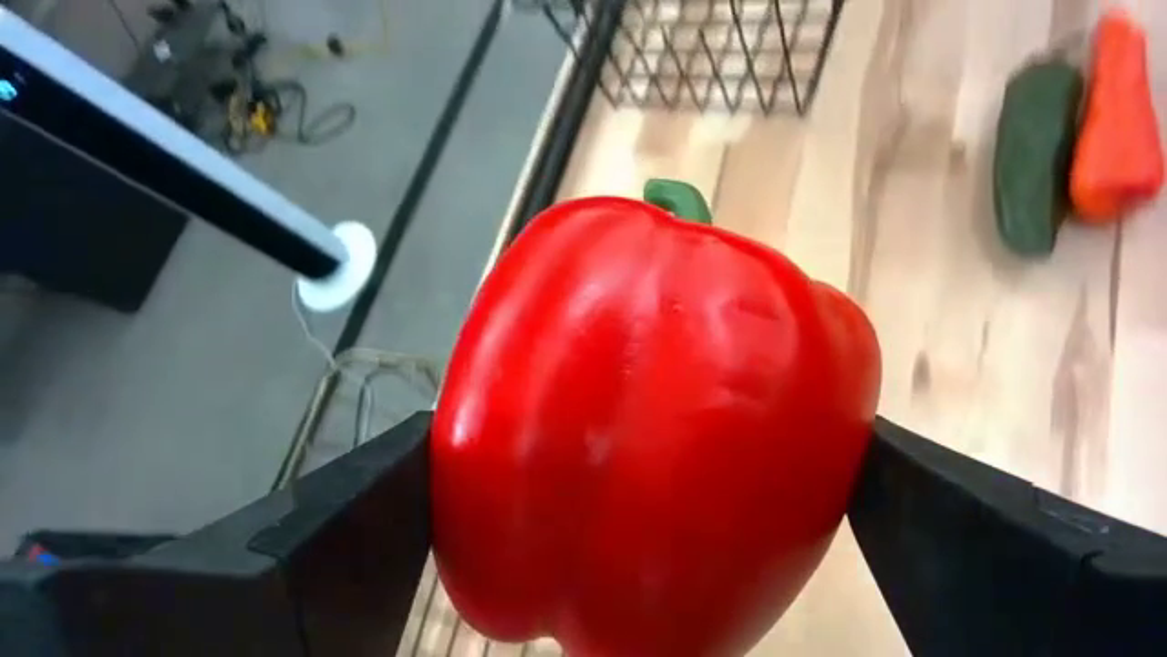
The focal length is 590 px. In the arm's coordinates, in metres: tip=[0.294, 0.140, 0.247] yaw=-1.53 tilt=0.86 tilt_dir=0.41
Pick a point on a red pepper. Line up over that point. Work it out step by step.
Red pepper: pixel (653, 417)
Going straight down, the gripper lands at: (643, 437)
Gap right in the picture ≈ 0.010 m
Gap up in the picture ≈ -0.004 m
Picture right, in the arm's axes = (cos(yaw), sin(yaw)) = (cos(-1.53), sin(-1.53)) = (0.041, -0.999)
Picture up, in the arm's axes = (-sin(yaw), cos(yaw)) = (0.999, 0.041)
Move = gap right × picture right + gap up × picture up = 0.010 × (0.041, -0.999) + (-0.004) × (0.999, 0.041) = (-0.004, -0.010) m
Target = tip + move = (0.294, 0.140) + (-0.004, -0.010) = (0.290, 0.130) m
Length of the move = √((-0.004)² + (-0.010)²) = 0.011 m
Already lined up (within 0.02 m)? 0.011 < 0.02, so yes
